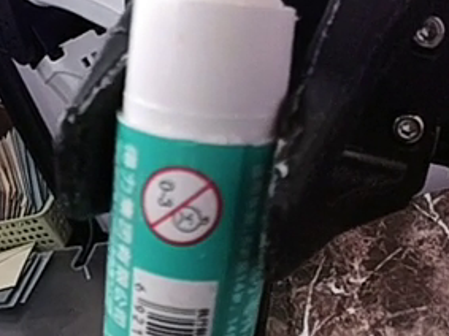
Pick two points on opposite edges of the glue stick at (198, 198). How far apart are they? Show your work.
Real size ≈ 1.9 cm
Edge pixels: (112, 188), (264, 207)
Size in pixels = √((264 − 112)² + (207 − 188)²) = 153 px
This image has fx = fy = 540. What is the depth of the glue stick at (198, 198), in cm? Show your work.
Distance = focal length × real size / size in pixels = 540 × 1.9 / 153 = 6.7 cm
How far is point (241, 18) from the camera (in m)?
0.06
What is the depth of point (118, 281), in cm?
7.2
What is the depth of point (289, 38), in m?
0.07
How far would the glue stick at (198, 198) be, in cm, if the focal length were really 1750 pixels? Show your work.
Distance = focal length × real size / size in pixels = 1750 × 1.9 / 153 = 21.7 cm
